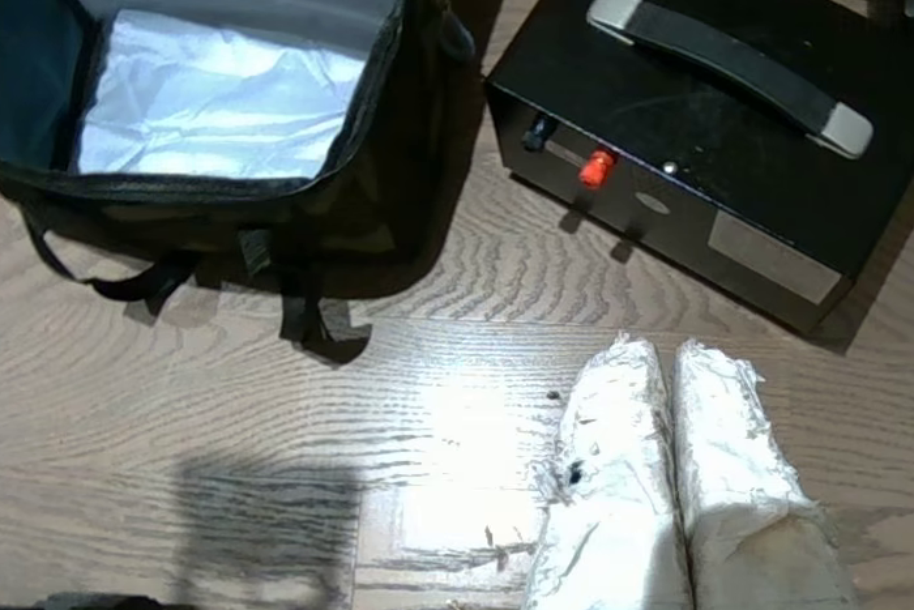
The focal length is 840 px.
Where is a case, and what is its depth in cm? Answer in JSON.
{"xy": [727, 145], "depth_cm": 54.5}
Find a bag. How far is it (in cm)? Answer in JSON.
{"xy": [183, 216], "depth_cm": 55.2}
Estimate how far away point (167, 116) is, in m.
0.707
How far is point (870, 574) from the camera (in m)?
0.639
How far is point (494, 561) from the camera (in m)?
0.650
